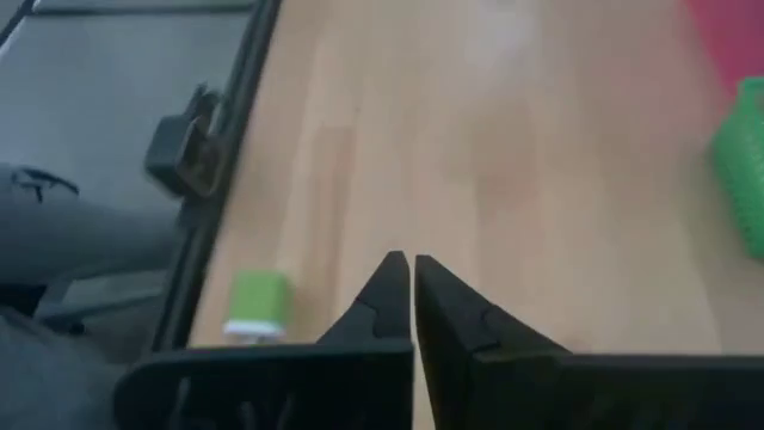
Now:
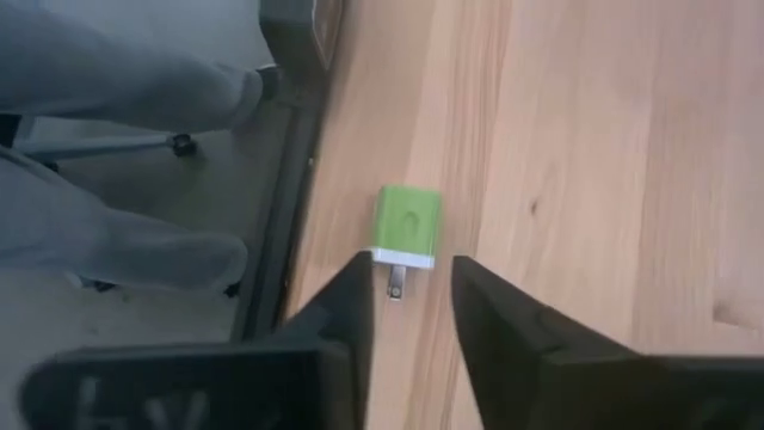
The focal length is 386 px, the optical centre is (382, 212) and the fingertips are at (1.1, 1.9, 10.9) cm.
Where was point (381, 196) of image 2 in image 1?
[238, 281]
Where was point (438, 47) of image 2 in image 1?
[302, 169]
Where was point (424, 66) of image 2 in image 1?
[291, 184]
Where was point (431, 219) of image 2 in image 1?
[275, 293]
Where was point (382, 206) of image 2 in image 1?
[238, 288]
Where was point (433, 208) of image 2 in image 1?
[278, 285]
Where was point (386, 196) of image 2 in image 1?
[241, 280]
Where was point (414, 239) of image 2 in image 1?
[260, 309]
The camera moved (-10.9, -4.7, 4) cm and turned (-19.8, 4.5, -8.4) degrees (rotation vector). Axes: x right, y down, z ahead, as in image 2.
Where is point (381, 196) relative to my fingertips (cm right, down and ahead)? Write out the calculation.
Match in image 1: (238, 281)
Lens distortion: small
With the camera's turn undone = (238, 281) rotated by (19.8, -4.5, 8.4) degrees = (202, 122)
Disparity in x = 202 - 381 = -179 px
Pixels from centre = 202 - 382 = -180 px
Depth = (focal length × move right - pixels from centre × move ahead) / disparity = (386 × (-10.9) - (-180) × 4) / (-179) = (-4207.4 - (-720)) / (-179) = -3487.4 / (-179) = 19.5 cm
Right of the camera = (x - centre x) × depth / focal length = (381 - 382) × 19.5 / 386 = -0.1 cm
Down from the camera = (y - centre y) × depth / focal length = (196 - 212) × 19.5 / 386 = -0.8 cm
From the fingertips = (right, down, depth) - fingertips = (-0.1, -0.8, 19.5) - (1.1, 1.9, 10.9) = (-1.2, -2.7, 8.6) cm
If I closed now, would that point be between the fingertips? no
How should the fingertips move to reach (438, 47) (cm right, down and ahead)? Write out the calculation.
Match in image 1: (302, 169)
Lens distortion: small
With the camera's turn undone = (302, 169) rotated by (19.8, -4.5, 8.4) degrees = (277, 4)
Disparity in x = 277 - 438 = -161 px
Pixels from centre = 277 - 382 = -105 px
Depth = (focal length × move right - pixels from centre × move ahead) / disparity = (386 × (-10.9) - (-105) × 4) / (-161) = (-4207.4 - (-420)) / (-161) = -3787.4 / (-161) = 23.5 cm
Right of the camera = (x - centre x) × depth / focal length = (438 - 382) × 23.5 / 386 = 3.4 cm
Down from the camera = (y - centre y) × depth / focal length = (47 - 212) × 23.5 / 386 = -10.0 cm
From the fingertips = (right, down, depth) - fingertips = (3.4, -10.0, 23.5) - (1.1, 1.9, 10.9) = (2.3, -11.9, 12.6) cm
If I closed now, would that point be between the fingertips? no
